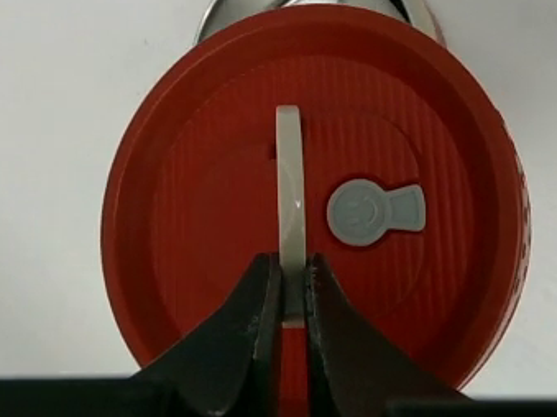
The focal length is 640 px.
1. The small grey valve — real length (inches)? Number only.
0.9
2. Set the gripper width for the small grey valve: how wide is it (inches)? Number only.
0.5
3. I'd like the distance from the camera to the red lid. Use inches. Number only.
6.5
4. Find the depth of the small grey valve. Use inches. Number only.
6.3
